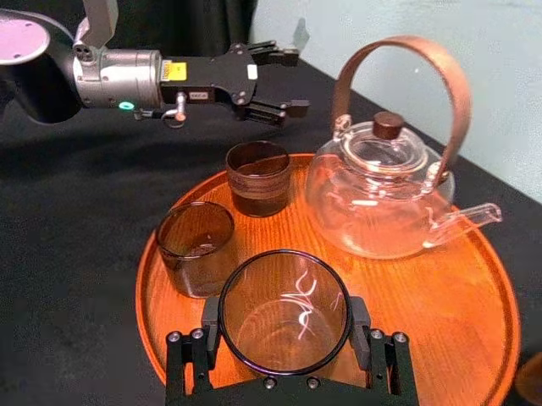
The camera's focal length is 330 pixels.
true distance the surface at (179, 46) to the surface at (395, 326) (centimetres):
94.8
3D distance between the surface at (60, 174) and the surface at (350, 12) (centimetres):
54.8
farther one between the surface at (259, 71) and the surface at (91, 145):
surface at (259, 71)
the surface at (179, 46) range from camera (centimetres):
94.5
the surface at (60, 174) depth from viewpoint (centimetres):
44.9
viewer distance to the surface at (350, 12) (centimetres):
59.8
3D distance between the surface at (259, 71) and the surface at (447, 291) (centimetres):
59.9
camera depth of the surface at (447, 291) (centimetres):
29.6
